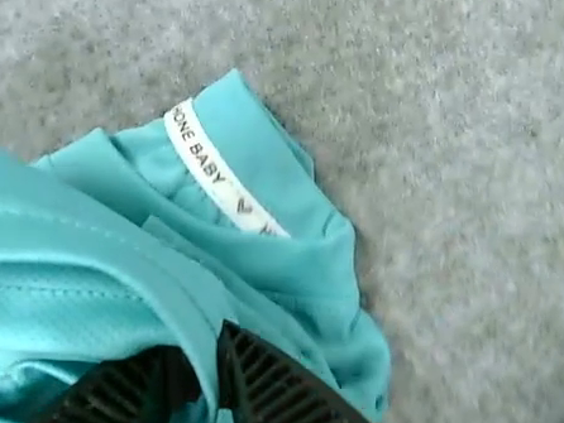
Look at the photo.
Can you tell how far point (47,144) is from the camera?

20.2 centimetres

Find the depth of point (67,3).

21.2 centimetres

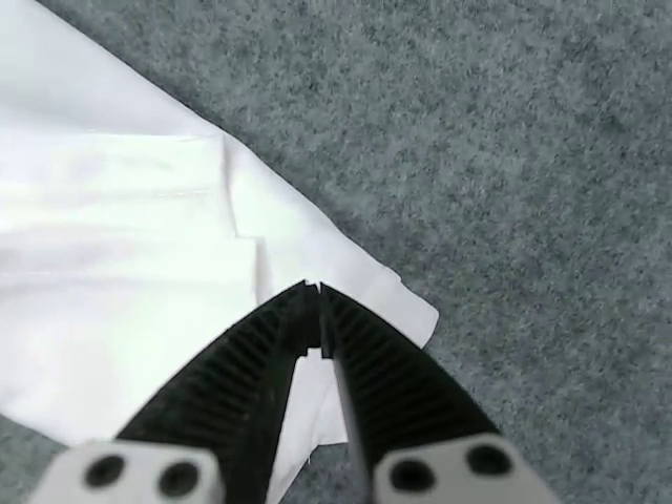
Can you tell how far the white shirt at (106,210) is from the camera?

16.1 centimetres

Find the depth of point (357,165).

17.6 centimetres

